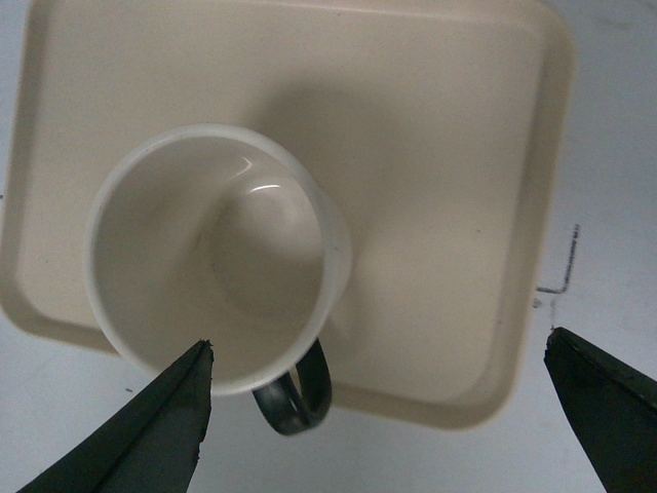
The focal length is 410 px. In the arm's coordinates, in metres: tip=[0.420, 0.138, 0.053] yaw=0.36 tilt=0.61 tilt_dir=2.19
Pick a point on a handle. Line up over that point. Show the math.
Handle: pixel (296, 397)
Going straight down, the gripper lands at: (381, 308)
Error right in the picture ≈ -0.030 m
Error up in the picture ≈ -0.031 m
Picture right, in the arm's axes = (cos(yaw), sin(yaw)) = (cos(0.36), sin(0.36)) = (0.936, 0.352)
Picture up, in the arm's axes = (-sin(yaw), cos(yaw)) = (-0.352, 0.936)
Move = error right * picture right + error up * picture up = -0.030 * (0.936, 0.352) + (-0.031) * (-0.352, 0.936) = (-0.017, -0.040) m
Target = tip + move = (0.420, 0.138) + (-0.017, -0.040) = (0.403, 0.098) m
Length of the move = sqrt((-0.017)^2 + (-0.040)^2) = 0.043 m
Lined up before the move (within 0.02 m)? 0.043 >= 0.02, so no
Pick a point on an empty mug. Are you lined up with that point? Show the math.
Empty mug: pixel (221, 258)
Going straight down, the gripper lands at: (381, 308)
Error right in the picture ≈ -0.090 m
Error up in the picture ≈ 0.026 m
Picture right, in the arm's axes = (cos(yaw), sin(yaw)) = (cos(0.36), sin(0.36)) = (0.936, 0.352)
Picture up, in the arm's axes = (-sin(yaw), cos(yaw)) = (-0.352, 0.936)
Move = error right * picture right + error up * picture up = -0.090 * (0.936, 0.352) + 0.026 * (-0.352, 0.936) = (-0.093, -0.007) m
Target = tip + move = (0.420, 0.138) + (-0.093, -0.007) = (0.327, 0.131) m
Length of the move = sqrt((-0.093)^2 + (-0.007)^2) = 0.093 m
Lined up (within 0.02 m)? 0.093 >= 0.02, so no
